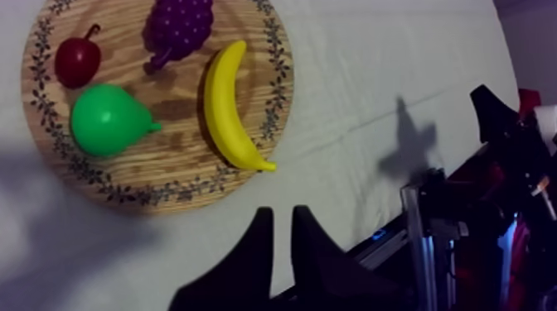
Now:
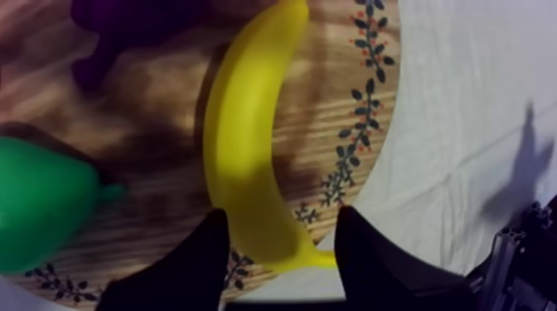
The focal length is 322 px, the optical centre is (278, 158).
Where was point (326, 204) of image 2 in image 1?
[264, 139]
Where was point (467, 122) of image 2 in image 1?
[346, 104]
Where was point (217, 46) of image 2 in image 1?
[206, 63]
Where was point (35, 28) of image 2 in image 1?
[121, 46]
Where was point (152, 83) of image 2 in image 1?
[177, 77]
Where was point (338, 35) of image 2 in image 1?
[260, 57]
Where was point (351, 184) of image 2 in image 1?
[276, 129]
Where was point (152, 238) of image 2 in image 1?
[172, 157]
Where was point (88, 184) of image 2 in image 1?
[147, 114]
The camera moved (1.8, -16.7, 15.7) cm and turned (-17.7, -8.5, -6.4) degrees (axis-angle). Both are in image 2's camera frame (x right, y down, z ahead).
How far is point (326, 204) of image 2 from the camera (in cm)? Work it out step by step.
Match in image 1: (264, 139)
Lens distortion: small
Corrected for the turn = (264, 139) rotated by (17.7, 8.5, 6.4) degrees = (321, 35)
Disparity in y = 35 - 204 = -169 px
Pixels from centre = 35 - 158 = -123 px
Depth = (focal length · move down - pixels from centre · move ahead) / disparity = (322 · (-16.7) - (-123) · 15.7) / (-169) = (-5377.4 - (-1931.1)) / (-169) = -3446.3 / (-169) = 20.4 cm
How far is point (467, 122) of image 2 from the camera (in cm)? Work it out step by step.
Match in image 1: (346, 104)
Lens distortion: too large to triangulate
Estimated depth ≈ 24.3 cm
